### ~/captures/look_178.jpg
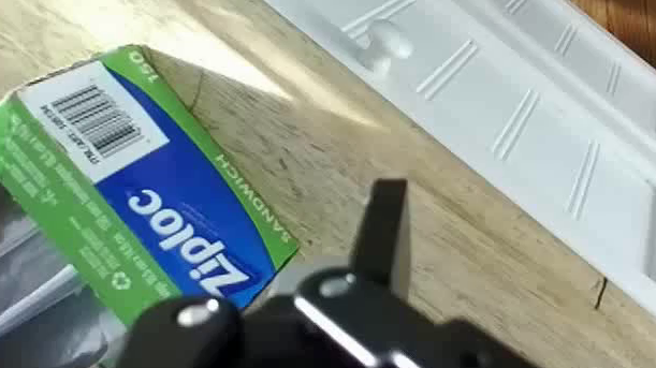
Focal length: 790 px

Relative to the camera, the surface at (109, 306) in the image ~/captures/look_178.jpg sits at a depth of 36cm.
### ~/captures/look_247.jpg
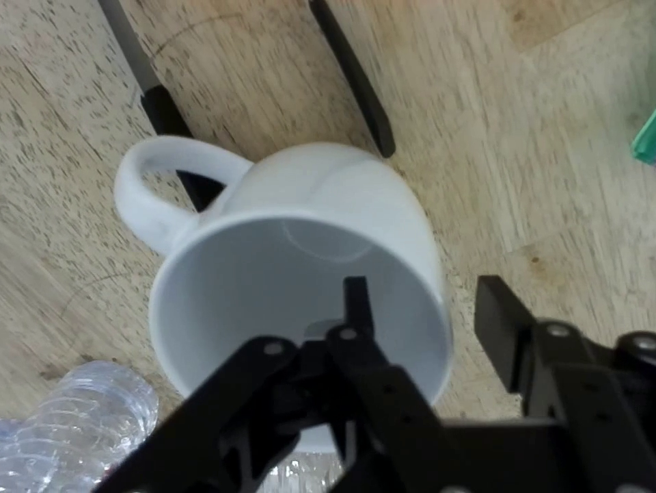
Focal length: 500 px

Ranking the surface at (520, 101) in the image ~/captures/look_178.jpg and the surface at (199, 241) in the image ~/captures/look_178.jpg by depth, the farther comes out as the surface at (520, 101) in the image ~/captures/look_178.jpg.
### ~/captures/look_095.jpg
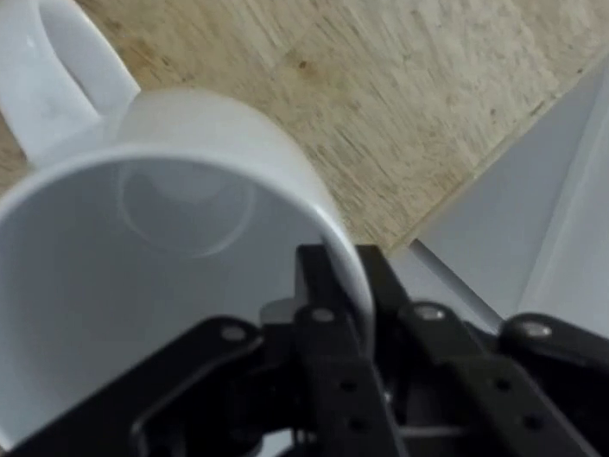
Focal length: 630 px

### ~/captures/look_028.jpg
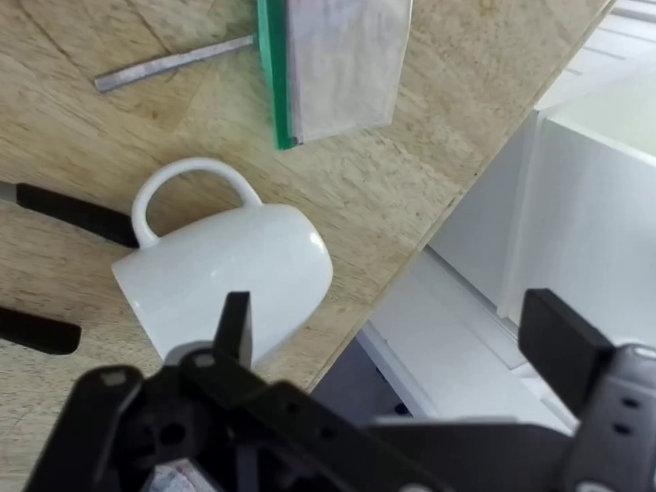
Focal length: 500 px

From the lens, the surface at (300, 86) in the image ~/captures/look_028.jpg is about 28cm away.
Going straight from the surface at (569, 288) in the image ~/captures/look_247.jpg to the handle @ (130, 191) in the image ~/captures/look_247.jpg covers 21cm.
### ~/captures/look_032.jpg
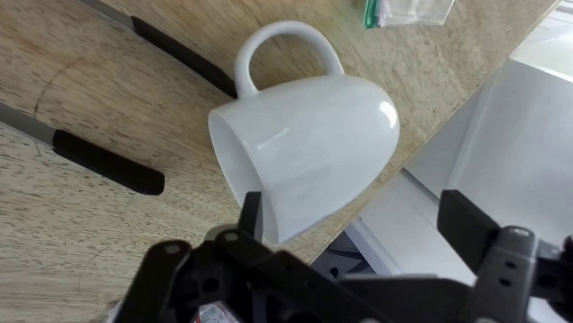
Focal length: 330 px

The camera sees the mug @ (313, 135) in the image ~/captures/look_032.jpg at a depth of 18cm.
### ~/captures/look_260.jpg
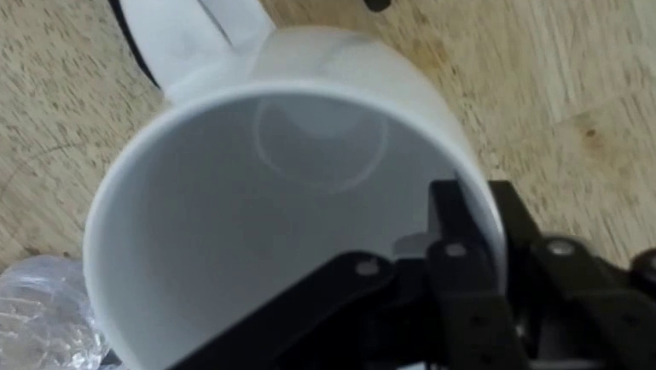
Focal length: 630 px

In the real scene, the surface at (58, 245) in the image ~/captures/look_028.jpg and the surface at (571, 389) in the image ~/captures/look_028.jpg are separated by 27cm, point to point.
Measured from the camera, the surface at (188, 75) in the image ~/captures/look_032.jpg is 21cm away.
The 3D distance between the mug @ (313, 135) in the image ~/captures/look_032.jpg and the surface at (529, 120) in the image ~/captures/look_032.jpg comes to 41cm.
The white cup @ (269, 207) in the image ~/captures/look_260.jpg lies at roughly 24cm from the camera.
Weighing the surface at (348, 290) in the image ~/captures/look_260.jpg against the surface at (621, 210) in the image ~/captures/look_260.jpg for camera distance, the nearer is the surface at (348, 290) in the image ~/captures/look_260.jpg.
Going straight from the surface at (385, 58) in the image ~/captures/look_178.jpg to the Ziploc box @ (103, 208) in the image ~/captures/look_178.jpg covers 15cm.
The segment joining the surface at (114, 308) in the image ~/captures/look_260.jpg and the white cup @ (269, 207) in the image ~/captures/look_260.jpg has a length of 9cm.
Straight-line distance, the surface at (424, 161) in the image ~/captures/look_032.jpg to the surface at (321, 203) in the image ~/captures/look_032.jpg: 51cm.
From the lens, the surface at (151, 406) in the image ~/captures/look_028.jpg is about 11cm away.
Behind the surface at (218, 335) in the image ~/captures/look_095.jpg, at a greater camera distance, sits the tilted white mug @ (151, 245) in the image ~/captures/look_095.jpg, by 12cm.
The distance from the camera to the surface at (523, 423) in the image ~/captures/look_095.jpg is 9cm.
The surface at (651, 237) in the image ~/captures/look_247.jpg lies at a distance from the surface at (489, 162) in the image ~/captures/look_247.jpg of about 9cm.
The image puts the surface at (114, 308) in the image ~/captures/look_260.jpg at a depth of 16cm.
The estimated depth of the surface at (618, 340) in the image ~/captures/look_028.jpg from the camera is 55cm.
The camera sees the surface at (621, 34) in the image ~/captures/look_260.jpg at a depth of 22cm.
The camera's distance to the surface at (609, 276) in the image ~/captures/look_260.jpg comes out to 11cm.
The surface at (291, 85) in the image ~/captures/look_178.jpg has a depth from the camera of 37cm.
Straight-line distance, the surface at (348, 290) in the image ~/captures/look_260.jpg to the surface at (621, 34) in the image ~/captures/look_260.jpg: 17cm.
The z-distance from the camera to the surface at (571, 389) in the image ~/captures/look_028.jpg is 14cm.
